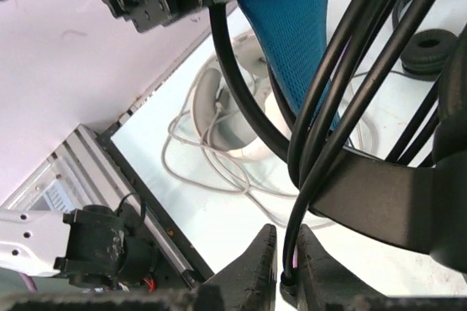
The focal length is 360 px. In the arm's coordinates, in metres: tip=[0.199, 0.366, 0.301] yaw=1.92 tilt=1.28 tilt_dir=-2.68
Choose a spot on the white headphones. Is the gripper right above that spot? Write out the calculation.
White headphones: pixel (232, 138)
Going straight down, the gripper lands at: (375, 295)
Gap right in the image ~ -0.186 m
Gap up in the image ~ 0.229 m
Image right, in the arm's axes = (cos(yaw), sin(yaw)) = (cos(1.92), sin(1.92)) = (-0.342, 0.940)
Image up, in the arm's axes = (-sin(yaw), cos(yaw)) = (-0.940, -0.342)
Move = gap right * image right + gap up * image up = -0.186 * (-0.342, 0.940) + 0.229 * (-0.940, -0.342) = (-0.152, -0.253) m
Goal = tip + move = (0.199, 0.366) + (-0.152, -0.253) = (0.047, 0.113) m
Length of the move = sqrt((-0.152)**2 + (-0.253)**2) = 0.295 m
Lined up (within 0.02 m)? 0.295 >= 0.02, so no
